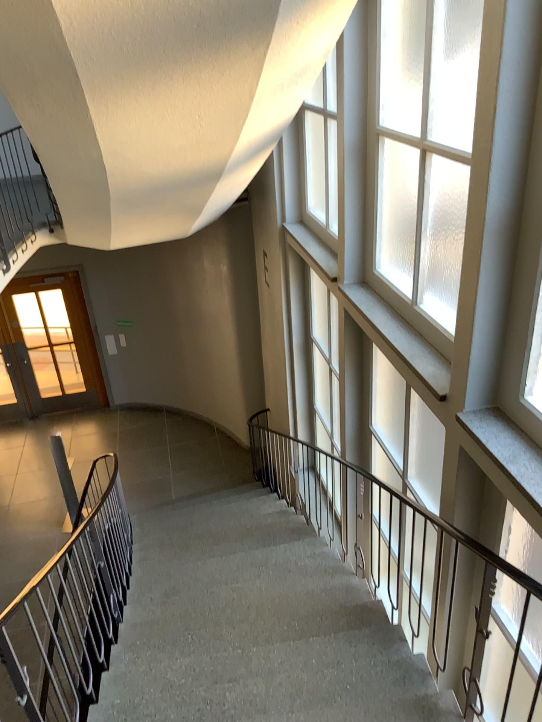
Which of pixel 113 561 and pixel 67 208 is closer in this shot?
pixel 113 561

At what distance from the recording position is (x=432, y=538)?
3.19 m

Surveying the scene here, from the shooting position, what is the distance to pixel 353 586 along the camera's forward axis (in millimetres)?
4055

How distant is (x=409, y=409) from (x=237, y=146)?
1893 millimetres

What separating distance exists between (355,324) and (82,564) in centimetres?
234

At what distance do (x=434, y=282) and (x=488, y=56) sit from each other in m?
1.29

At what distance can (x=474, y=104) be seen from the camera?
2.17 metres

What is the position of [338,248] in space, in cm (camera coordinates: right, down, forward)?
(51, -78, 445)

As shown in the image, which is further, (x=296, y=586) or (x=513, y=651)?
(x=296, y=586)

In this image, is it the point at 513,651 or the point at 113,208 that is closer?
the point at 513,651

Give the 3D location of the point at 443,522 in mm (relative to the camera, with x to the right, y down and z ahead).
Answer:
(836, 813, 2902)

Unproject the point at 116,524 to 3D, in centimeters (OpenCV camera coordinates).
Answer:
(-110, 122, 429)

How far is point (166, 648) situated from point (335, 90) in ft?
12.2

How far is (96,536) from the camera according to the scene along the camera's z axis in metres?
3.87

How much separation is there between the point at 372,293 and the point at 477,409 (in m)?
1.48

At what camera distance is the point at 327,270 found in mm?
4785

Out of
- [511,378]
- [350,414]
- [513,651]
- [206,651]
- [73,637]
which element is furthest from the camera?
[350,414]

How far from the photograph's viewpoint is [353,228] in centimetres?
401

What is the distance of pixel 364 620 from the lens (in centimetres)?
352

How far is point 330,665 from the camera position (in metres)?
3.03

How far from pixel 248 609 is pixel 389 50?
339cm

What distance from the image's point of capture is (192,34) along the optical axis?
7.58 ft

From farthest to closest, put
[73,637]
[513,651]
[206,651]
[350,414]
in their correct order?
[350,414] → [206,651] → [73,637] → [513,651]
